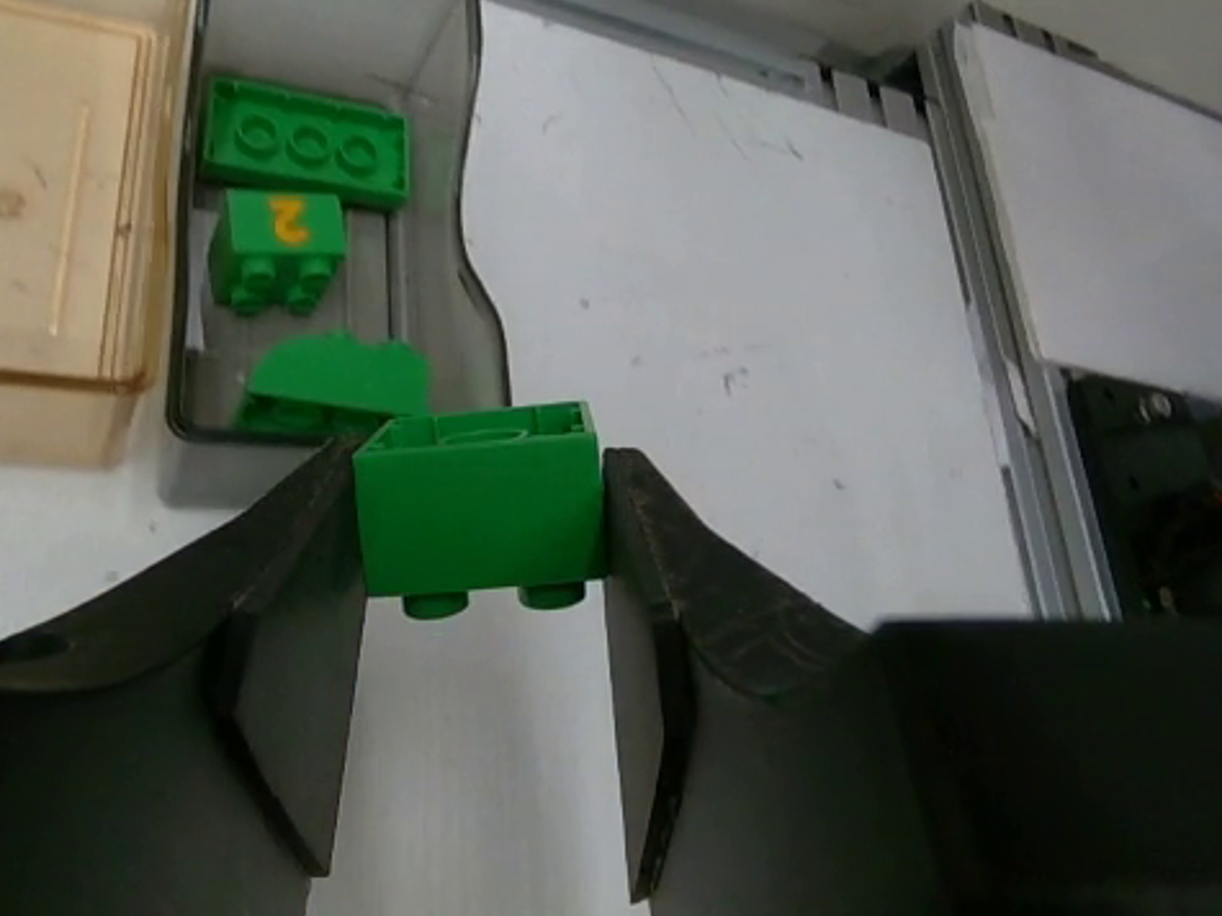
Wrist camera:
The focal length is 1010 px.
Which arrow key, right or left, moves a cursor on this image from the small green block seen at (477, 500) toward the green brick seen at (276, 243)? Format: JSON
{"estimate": "left"}

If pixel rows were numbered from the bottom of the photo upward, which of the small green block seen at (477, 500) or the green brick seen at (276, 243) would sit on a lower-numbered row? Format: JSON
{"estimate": "the small green block"}

